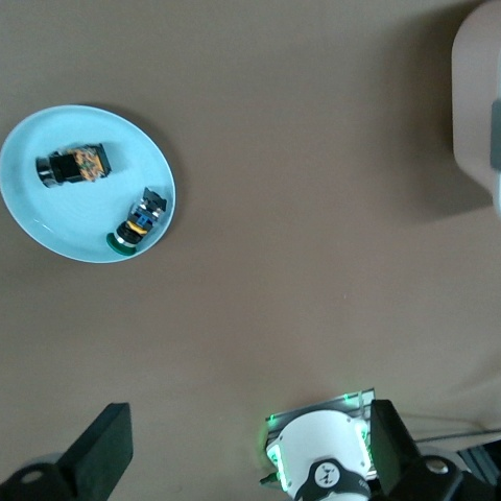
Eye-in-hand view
end effector tip to the light blue plate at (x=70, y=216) distance: 40.9cm.
